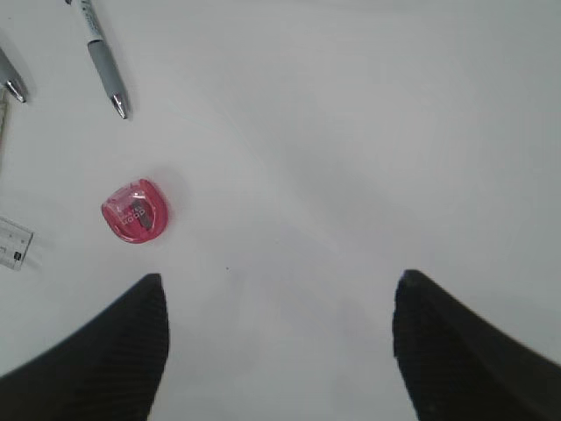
Input: At what distance from the camera does the pink sharpener near x=136, y=211 appear? Roughly is fine.
Output: 291 millimetres
Input: At what distance from the camera does the surface at x=429, y=34 appear? Roughly is fine.
Output: 294 millimetres
Input: At what distance from the camera does the surface at x=137, y=86 appear? Roughly is fine.
Output: 305 millimetres
Input: At what distance from the camera does the surface at x=407, y=148 appear? Roughly is fine.
Output: 297 millimetres
Input: At what distance from the camera does the surface at x=55, y=42 appear? Roughly is fine.
Output: 307 millimetres
